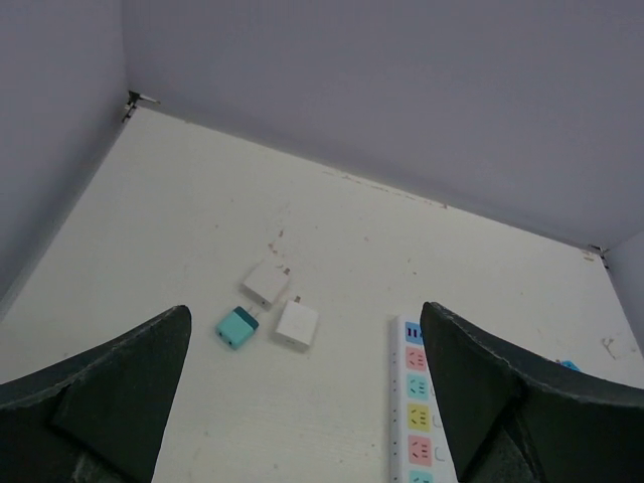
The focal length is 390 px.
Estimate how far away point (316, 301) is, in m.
0.621
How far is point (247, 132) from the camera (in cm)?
78.6
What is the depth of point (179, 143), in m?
0.709
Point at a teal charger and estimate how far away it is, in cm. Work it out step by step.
Location: (237, 326)
Edge pixels: (223, 340), (249, 315)
Size in pixels = √((249 - 223)² + (340 - 315)²) = 36 px
True size ≈ 4.7 cm
Depth = focal length · true size / size in pixels = 390 · 4.7 / 36 = 50.9 cm
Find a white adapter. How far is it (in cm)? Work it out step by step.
Location: (298, 322)
Edge pixels: (290, 344), (305, 307)
Size in pixels = √((305 - 290)² + (344 - 307)²) = 40 px
True size ≈ 5.7 cm
Depth = focal length · true size / size in pixels = 390 · 5.7 / 40 = 55.6 cm
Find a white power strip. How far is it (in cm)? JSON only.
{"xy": [419, 452], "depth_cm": 51.0}
